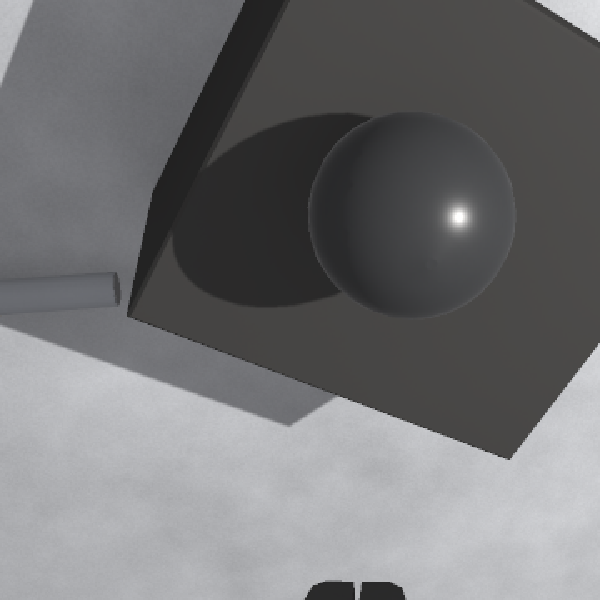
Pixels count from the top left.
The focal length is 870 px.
**How far does the box @ [557, 145] sit to either side of the jaws? (Unit: inches)**
Right: 1.4 in.

**What's the distance between the gripper's fingertips and point [365, 229]? (Unit: inches)**
2.4 in.

**Project the fingertip-to-box @ [557, 145] vector onto the approach axis: how long is it? (Unit: inches)**
3.8 in.

**whats the distance gripper tips -> the ball @ [412, 215]
(Unit: inches)**
2.4 in.

**Would you say point [262, 280] is left or right of the gripper?**
Left.

